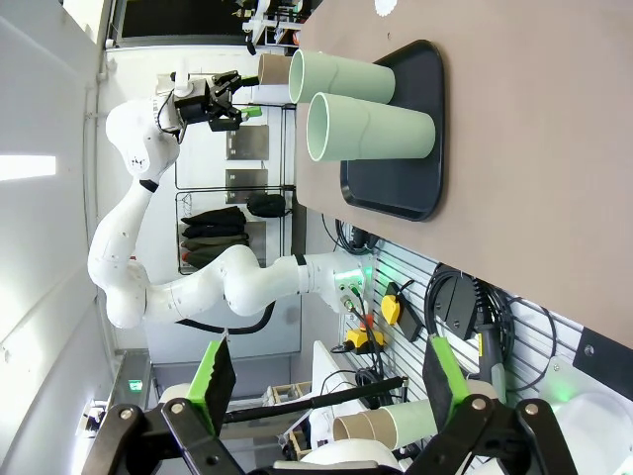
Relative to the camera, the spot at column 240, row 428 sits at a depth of 3.167 metres.
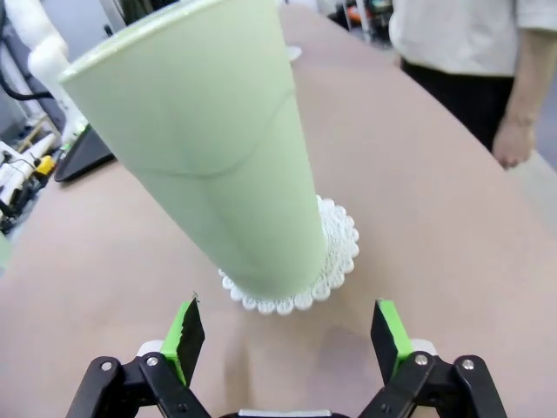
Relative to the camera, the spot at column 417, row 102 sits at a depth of 0.282 metres.
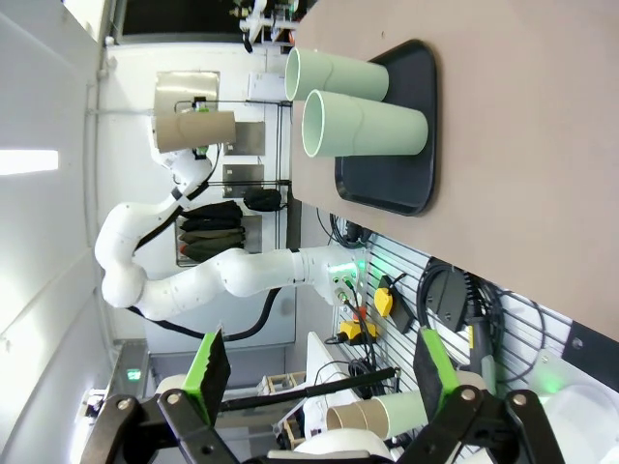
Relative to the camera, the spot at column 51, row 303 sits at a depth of 2.418 metres.
